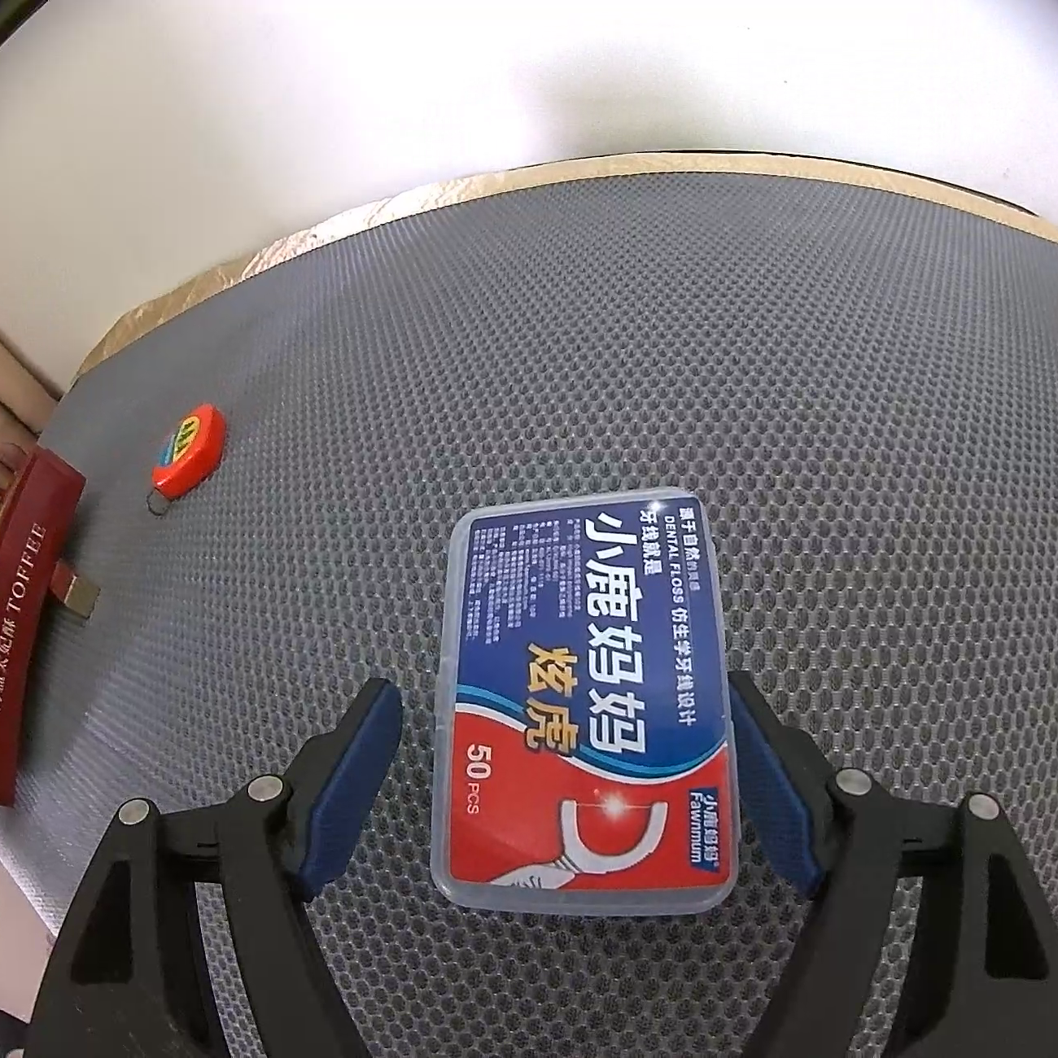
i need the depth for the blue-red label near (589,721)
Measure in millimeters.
95 mm
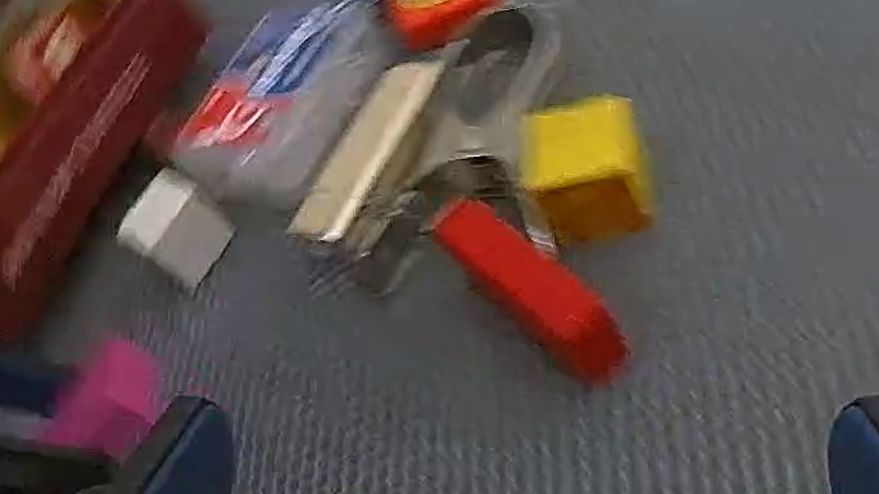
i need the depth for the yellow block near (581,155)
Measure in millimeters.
224 mm
